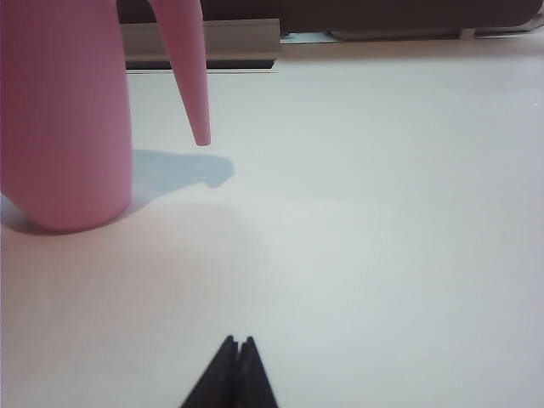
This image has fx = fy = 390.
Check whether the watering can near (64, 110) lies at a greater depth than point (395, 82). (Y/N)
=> N.
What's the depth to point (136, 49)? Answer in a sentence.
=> In this image, the depth of point (136, 49) is roughly 753 mm.
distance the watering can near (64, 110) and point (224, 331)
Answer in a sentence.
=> The distance separating the watering can near (64, 110) and point (224, 331) is roughly 179 mm.
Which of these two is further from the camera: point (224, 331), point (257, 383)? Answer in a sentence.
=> Comparing how far point (224, 331) and point (257, 383) are from the camera, the farther is point (224, 331).
